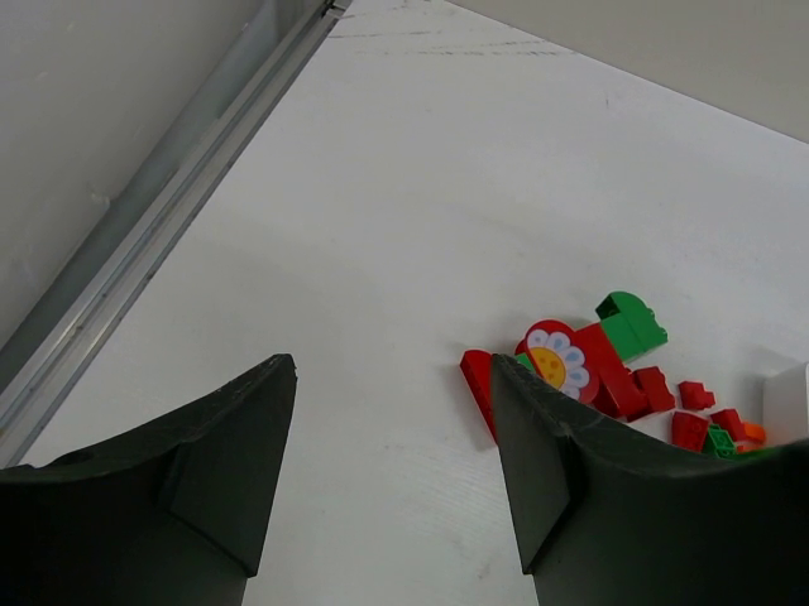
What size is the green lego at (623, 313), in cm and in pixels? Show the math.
Actual size ~ 4.7 cm
Opposite edges: (611, 293), (647, 351)
Apparent size = sqrt((647 - 611)**2 + (351 - 293)**2) = 68 px
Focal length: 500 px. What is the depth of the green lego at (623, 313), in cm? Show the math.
Distance from the camera = focal length * actual size / apparent size = 500 * 4.7 / 68 = 34.6 cm
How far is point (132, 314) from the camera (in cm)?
33.7
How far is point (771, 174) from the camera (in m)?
0.512
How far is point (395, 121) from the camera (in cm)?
45.7
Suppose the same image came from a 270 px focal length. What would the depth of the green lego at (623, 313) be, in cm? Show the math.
Distance from the camera = focal length * actual size / apparent size = 270 * 4.7 / 68 = 18.7 cm
